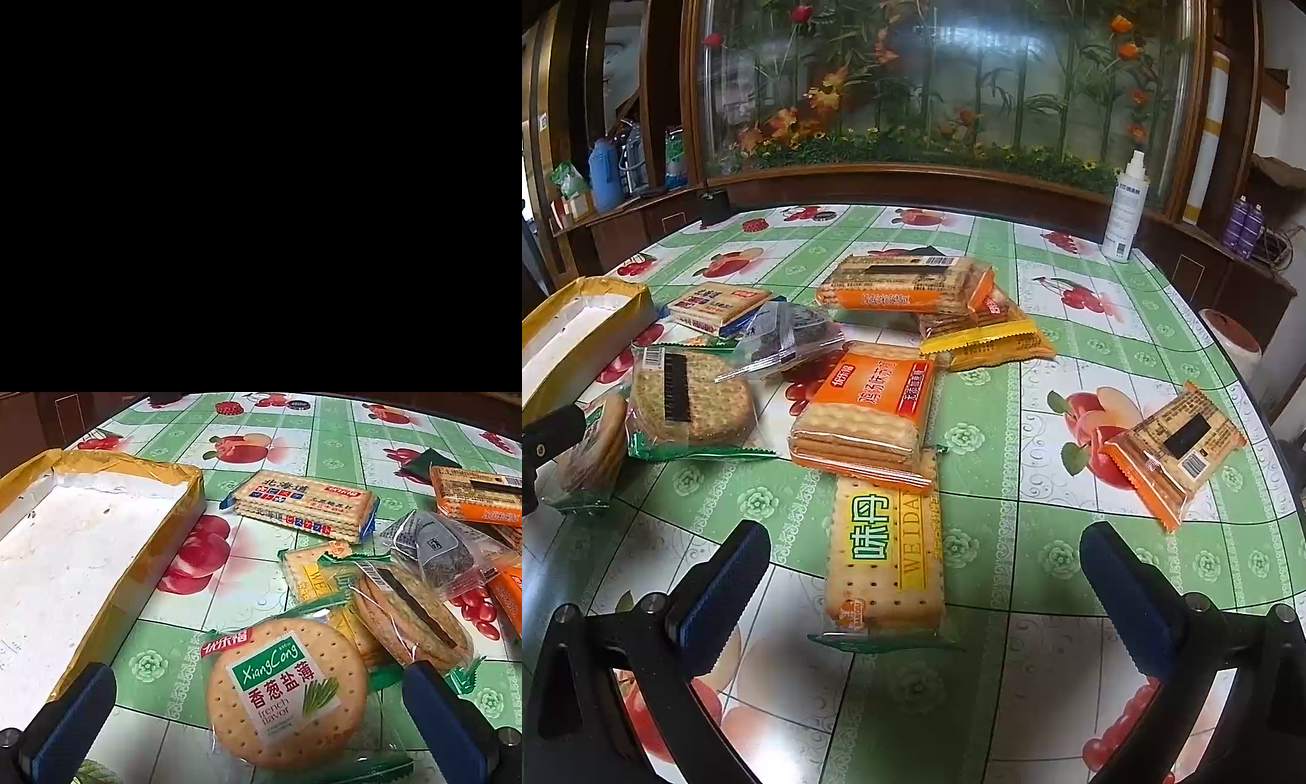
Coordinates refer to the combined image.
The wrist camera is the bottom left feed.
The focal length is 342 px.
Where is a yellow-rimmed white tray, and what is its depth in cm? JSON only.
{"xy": [16, 583], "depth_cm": 22.0}
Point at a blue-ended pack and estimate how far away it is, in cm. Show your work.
Location: (303, 503)
Endpoints: (234, 490), (374, 519)
Size in the image = sqrt((374 - 234)**2 + (519 - 490)**2) = 143 px
True size ~ 11.5 cm
Distance from the camera = focal length * true size / size in the image = 342 * 11.5 / 143 = 27.5 cm
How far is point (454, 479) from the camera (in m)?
0.25
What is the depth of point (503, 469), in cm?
38.4
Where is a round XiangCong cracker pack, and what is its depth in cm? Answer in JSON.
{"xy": [287, 694], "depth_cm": 14.3}
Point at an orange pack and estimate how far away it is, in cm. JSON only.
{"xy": [490, 495], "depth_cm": 22.8}
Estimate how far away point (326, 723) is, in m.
0.13
